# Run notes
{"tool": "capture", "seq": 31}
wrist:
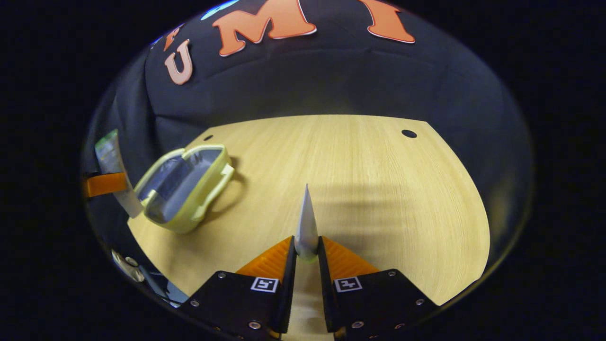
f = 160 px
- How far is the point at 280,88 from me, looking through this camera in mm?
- ~472 mm
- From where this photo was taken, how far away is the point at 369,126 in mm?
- ~464 mm
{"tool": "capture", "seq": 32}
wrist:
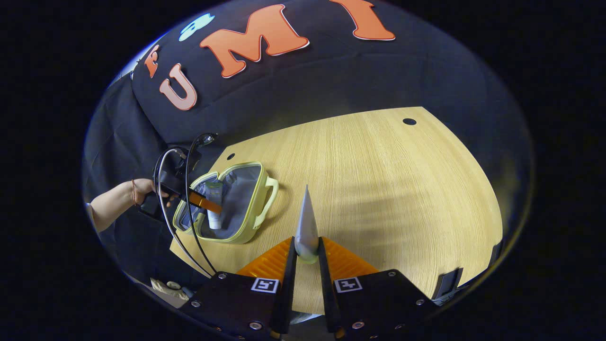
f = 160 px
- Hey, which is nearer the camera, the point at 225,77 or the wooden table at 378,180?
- the wooden table at 378,180
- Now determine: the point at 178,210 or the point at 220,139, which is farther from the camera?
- the point at 220,139
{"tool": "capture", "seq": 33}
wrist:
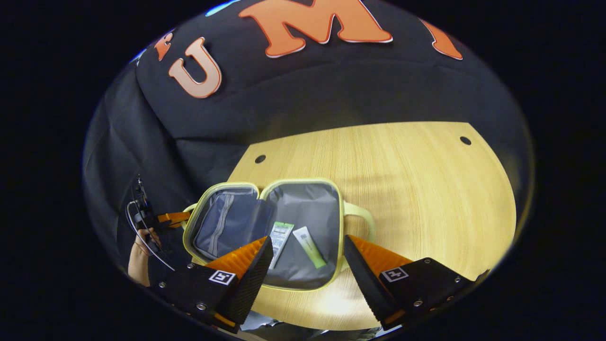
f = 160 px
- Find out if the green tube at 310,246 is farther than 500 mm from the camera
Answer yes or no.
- no
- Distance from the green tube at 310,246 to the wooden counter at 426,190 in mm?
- ~348 mm
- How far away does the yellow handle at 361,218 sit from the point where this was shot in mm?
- ~338 mm
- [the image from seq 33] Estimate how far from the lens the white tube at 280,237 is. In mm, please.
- ~348 mm
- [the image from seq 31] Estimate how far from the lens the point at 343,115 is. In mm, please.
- ~538 mm
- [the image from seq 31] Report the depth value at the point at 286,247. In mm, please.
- ~120 mm
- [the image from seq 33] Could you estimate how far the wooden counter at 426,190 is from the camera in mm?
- ~314 mm
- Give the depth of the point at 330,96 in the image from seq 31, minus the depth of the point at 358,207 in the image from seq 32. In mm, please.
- 139 mm
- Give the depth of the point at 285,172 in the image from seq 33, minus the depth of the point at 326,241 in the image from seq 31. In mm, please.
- 401 mm
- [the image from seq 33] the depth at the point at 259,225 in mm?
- ~350 mm
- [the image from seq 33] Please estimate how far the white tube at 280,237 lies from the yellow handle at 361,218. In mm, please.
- ~207 mm
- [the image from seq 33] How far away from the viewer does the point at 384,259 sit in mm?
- ~89 mm
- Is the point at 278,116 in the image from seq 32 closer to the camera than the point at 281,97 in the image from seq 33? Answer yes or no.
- no
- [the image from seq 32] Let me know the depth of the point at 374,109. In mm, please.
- ~544 mm
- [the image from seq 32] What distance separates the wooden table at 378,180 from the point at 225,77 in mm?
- ~680 mm
